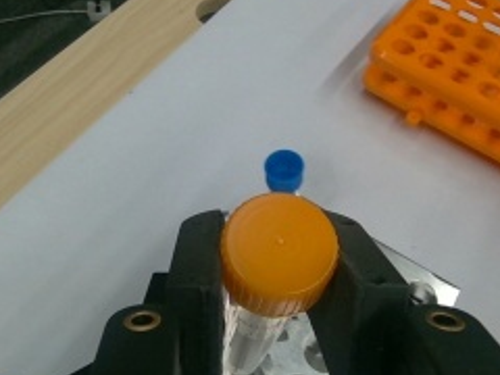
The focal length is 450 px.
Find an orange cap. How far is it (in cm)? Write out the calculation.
Pixel: (278, 234)
Edges: (279, 194), (279, 315)
Span in pixels = 315 - 194 = 121 px
Real span: about 2.5 cm
Depth = focal length * real span / span in pixels = 450 * 2.5 / 121 = 9.3 cm
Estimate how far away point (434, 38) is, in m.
0.335
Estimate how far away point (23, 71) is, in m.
1.268
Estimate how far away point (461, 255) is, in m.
0.304
